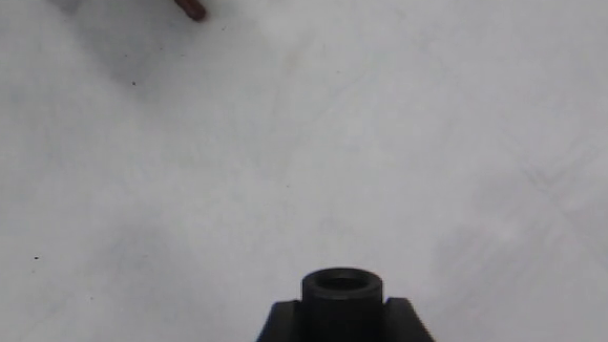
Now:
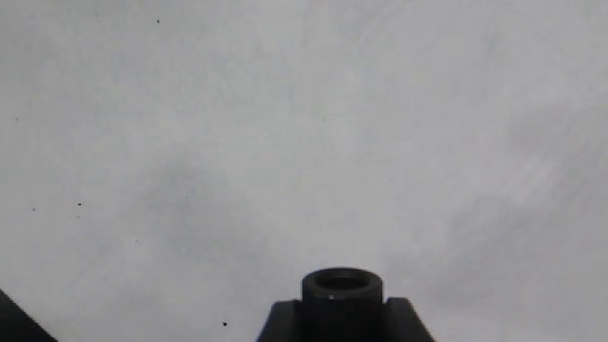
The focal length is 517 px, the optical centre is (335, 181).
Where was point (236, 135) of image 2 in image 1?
[201, 197]
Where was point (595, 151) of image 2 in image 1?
[541, 230]
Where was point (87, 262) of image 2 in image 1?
[37, 318]
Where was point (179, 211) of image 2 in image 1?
[136, 269]
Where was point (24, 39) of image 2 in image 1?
out of view
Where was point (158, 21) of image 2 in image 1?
[132, 83]
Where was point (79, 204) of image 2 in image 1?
[35, 258]
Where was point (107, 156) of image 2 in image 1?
[68, 211]
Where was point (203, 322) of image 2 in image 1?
out of view
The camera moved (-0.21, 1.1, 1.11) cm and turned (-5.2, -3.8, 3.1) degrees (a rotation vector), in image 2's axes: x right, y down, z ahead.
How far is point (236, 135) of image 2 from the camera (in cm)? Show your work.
Same point in image 1: (201, 197)
Lens distortion: small
Without the rotation = (201, 197) rotated by (5.2, 3.8, -3.1) degrees = (237, 156)
Disparity in y = 156 - 135 = 21 px
Pixels from centre = 156 - 181 = -25 px
Depth = (focal length × move down - pixels from centre × move ahead) / disparity = (517 × 1.1 - (-25) × 1.11) / 21 = (568.7 - (-27.75)) / 21 = 596.45 / 21 = 28.4 cm
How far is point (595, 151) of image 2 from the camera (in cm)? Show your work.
Same point in image 1: (541, 230)
Lens distortion: small
Without the rotation = (541, 230) rotated by (5.2, 3.8, -3.1) degrees = (582, 171)
Disparity in y = 171 - 151 = 20 px
Pixels from centre = 171 - 181 = -10 px
Depth = (focal length × move down - pixels from centre × move ahead) / disparity = (517 × 1.1 - (-10) × 1.11) / 20 = (568.7 - (-11.1)) / 20 = 579.8 / 20 = 29.0 cm
